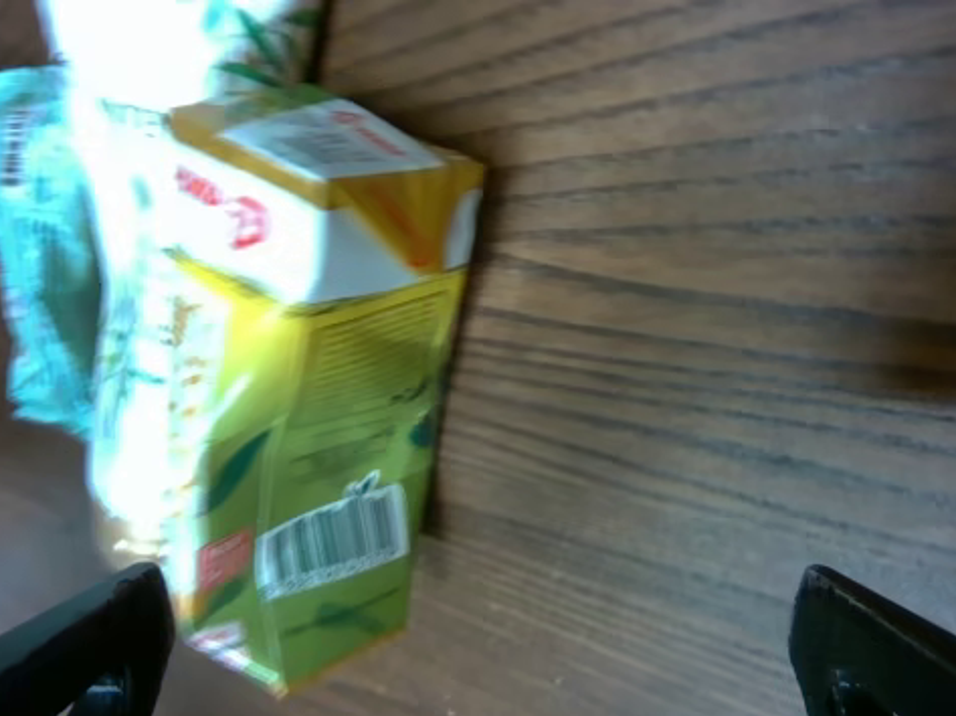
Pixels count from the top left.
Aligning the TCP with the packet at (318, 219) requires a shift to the left.
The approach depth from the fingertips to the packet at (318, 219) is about 33mm.
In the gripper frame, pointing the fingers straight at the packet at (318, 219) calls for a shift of 26mm to the left and 48mm up.
